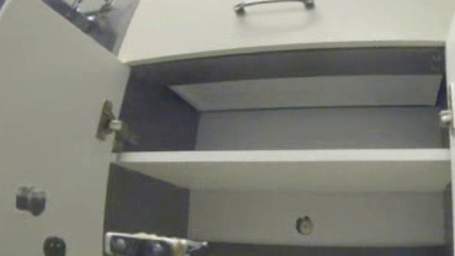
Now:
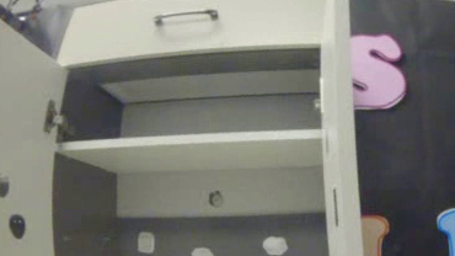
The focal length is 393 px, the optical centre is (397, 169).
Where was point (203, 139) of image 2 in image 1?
[295, 155]
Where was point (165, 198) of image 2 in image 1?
[244, 222]
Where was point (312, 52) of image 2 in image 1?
[428, 51]
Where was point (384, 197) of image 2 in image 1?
out of view
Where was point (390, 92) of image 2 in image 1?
out of view
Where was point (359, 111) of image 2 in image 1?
out of view
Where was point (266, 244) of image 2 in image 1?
out of view
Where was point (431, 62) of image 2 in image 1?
out of view
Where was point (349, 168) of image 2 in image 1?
out of view
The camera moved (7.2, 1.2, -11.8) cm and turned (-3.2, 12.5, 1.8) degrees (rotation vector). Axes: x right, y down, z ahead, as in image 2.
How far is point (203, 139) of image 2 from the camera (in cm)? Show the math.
Match in image 1: (295, 155)
Lens distortion: too large to triangulate
Estimated depth ≈ 52.6 cm
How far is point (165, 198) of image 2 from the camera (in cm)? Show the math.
Match in image 1: (244, 222)
Lens distortion: too large to triangulate
Estimated depth ≈ 71.7 cm
